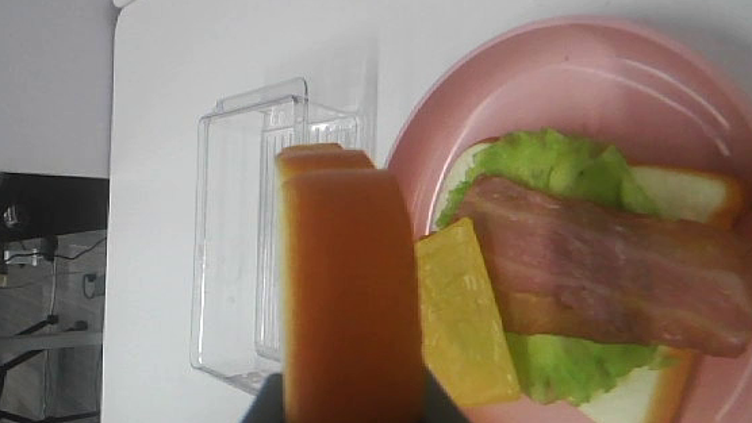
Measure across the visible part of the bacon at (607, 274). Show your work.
Real size ≈ 4.8 cm
Edges: (593, 339), (621, 213)
Apparent size = √((621 - 593)² + (339 - 213)²) = 129 px
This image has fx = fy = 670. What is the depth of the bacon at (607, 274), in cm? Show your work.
Distance = focal length × real size / apparent size = 670 × 4.8 / 129 = 24.9 cm
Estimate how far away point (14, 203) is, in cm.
150.5
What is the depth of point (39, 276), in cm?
403.9
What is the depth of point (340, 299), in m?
0.095
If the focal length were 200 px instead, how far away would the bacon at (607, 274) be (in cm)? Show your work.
Distance = focal length × real size / apparent size = 200 × 4.8 / 129 = 7.4 cm
